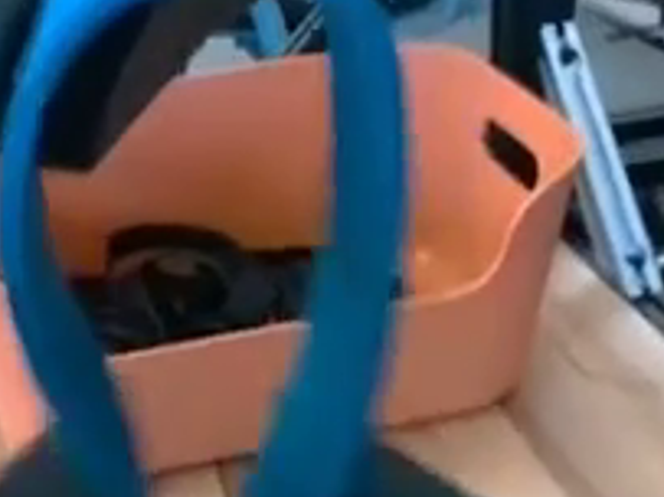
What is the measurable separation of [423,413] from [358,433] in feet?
1.342

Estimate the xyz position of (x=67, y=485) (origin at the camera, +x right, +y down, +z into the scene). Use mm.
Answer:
(-20, 18, 79)

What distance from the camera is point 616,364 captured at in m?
0.527

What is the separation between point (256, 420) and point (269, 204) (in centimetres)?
16.4

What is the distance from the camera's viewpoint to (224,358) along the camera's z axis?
1.433 feet

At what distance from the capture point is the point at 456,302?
1.471 feet

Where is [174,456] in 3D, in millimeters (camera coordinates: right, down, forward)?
(-70, 91, 461)

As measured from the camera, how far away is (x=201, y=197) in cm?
58.0

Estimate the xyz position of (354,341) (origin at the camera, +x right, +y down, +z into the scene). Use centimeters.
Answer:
(0.1, 0.7, 7.8)

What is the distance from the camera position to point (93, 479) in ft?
0.263

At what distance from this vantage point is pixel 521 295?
45.9 cm

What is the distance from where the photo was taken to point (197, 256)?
556mm

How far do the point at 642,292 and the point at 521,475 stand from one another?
159 mm

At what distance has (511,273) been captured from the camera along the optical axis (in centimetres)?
45.1

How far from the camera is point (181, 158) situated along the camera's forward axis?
571 mm

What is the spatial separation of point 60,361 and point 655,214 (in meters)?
0.647
